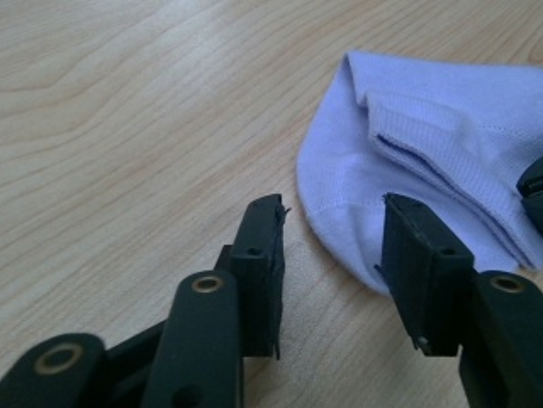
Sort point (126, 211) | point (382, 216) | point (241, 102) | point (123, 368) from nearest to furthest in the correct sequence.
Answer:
point (123, 368) < point (382, 216) < point (126, 211) < point (241, 102)

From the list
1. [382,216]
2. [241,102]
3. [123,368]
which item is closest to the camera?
[123,368]

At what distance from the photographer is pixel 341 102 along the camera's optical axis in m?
0.138

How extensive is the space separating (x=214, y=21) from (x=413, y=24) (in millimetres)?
93

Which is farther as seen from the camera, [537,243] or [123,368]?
[537,243]

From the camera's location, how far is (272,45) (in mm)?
160

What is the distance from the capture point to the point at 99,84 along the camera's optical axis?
0.146 metres

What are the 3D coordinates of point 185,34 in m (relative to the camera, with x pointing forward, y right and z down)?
(0.161, -0.037, -0.073)

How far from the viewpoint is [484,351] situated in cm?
5.9

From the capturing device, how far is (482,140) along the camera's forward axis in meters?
0.109

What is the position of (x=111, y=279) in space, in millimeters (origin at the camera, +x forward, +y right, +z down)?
(109, -46, 22)

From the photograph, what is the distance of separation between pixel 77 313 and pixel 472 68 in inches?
6.32

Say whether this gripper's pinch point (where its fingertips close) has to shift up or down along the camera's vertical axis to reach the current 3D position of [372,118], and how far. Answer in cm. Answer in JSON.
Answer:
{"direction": "up", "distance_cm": 3.1}

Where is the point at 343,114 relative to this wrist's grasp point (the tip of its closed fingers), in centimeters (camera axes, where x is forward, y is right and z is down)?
(1.4, 0.8, -3.8)

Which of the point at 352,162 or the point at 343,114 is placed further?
the point at 343,114

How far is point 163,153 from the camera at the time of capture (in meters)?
0.131

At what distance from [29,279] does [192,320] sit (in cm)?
7.3

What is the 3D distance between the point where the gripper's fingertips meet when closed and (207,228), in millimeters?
37

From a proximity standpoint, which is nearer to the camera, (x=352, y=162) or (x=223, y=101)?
(x=352, y=162)

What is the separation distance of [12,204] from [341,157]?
0.103 m

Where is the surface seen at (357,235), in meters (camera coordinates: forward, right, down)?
(0.094, 0.022, 0.008)

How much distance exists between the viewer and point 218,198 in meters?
0.123

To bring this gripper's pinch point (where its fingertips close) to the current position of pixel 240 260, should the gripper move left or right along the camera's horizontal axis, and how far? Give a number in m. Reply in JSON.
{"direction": "left", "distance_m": 0.023}

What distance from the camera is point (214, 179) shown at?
0.127 meters

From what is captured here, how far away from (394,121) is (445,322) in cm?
5.4

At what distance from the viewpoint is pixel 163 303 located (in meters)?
0.106

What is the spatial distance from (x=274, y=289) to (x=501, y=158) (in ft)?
0.270
